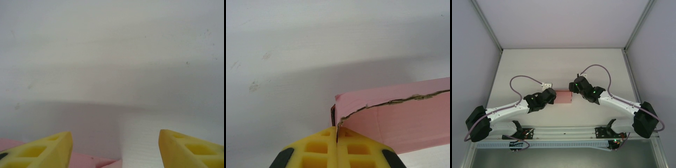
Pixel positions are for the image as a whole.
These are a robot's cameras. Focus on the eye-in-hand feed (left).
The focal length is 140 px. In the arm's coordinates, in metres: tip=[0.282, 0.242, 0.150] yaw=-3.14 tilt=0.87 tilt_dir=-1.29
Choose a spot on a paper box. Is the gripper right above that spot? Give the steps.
Paper box: pixel (94, 161)
Where the gripper would land: (140, 136)
Gap right in the picture ≈ -0.077 m
Gap up in the picture ≈ -0.039 m
Picture right, in the arm's axes = (cos(yaw), sin(yaw)) = (cos(-3.14), sin(-3.14)) = (-1.000, -0.002)
Picture up, in the arm's axes = (-sin(yaw), cos(yaw)) = (0.002, -1.000)
Move = gap right × picture right + gap up × picture up = -0.077 × (-1.000, -0.002) + (-0.039) × (0.002, -1.000) = (0.077, 0.039) m
New position = tip + move = (0.282, 0.242) + (0.077, 0.039) = (0.359, 0.281) m
Length of the move = √(0.077² + 0.039²) = 0.086 m
Lined up (within 0.02 m)? 0.086 ≥ 0.02, so no
